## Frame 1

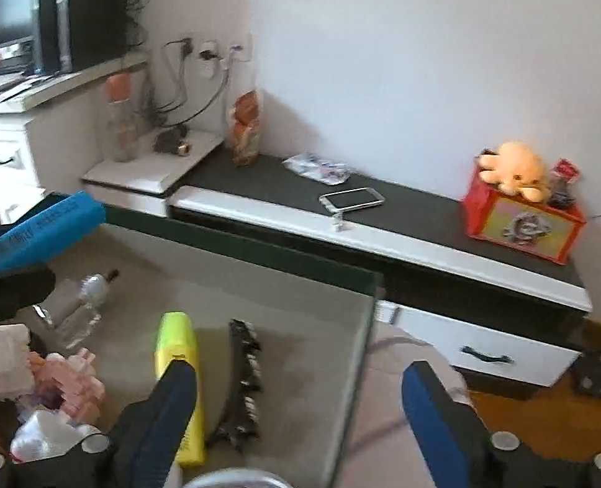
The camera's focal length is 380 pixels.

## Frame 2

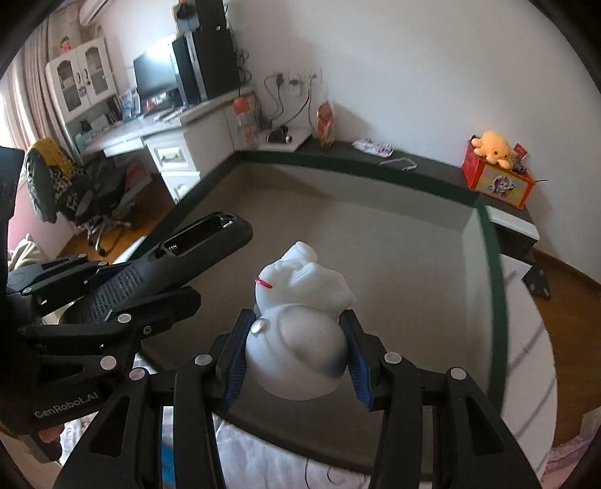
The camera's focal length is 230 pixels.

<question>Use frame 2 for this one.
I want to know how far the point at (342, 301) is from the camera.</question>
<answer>around 0.108 m</answer>
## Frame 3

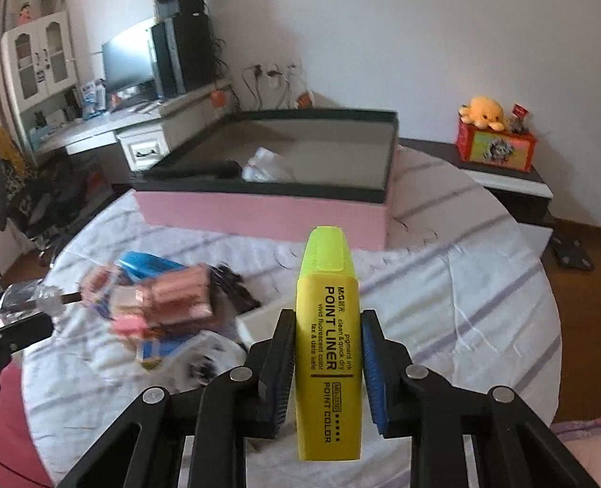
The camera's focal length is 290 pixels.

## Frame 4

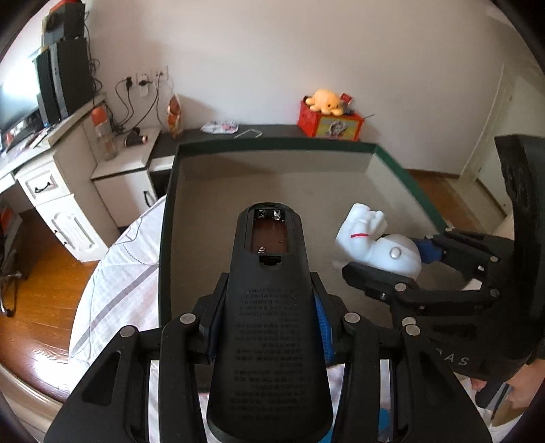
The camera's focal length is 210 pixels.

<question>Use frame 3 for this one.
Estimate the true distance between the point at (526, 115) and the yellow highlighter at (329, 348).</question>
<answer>around 1.428 m</answer>
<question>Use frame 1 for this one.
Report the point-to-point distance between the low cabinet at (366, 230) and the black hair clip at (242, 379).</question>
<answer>around 0.744 m</answer>
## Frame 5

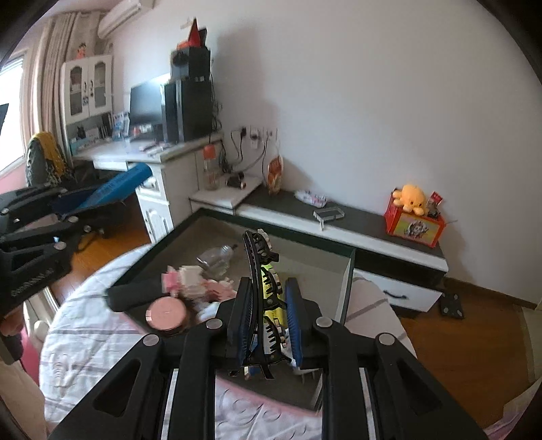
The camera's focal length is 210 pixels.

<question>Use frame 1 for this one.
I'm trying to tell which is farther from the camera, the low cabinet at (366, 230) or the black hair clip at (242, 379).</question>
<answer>the low cabinet</answer>
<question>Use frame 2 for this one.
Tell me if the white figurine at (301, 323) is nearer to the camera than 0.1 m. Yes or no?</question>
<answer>yes</answer>
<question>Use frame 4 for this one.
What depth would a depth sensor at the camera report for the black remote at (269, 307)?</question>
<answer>around 0.084 m</answer>
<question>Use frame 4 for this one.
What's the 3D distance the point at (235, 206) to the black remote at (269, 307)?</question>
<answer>around 0.154 m</answer>
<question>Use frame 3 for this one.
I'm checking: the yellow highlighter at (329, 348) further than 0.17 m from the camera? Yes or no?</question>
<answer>no</answer>
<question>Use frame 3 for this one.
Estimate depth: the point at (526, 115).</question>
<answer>around 0.924 m</answer>
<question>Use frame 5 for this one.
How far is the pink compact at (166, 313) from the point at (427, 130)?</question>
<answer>around 1.266 m</answer>
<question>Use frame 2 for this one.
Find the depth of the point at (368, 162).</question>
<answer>around 0.203 m</answer>
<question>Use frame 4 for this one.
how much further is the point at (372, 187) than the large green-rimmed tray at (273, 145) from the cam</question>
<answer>around 0.039 m</answer>
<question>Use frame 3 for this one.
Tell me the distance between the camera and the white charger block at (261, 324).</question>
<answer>around 0.160 m</answer>
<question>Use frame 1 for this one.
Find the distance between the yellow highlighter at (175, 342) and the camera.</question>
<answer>around 0.219 m</answer>
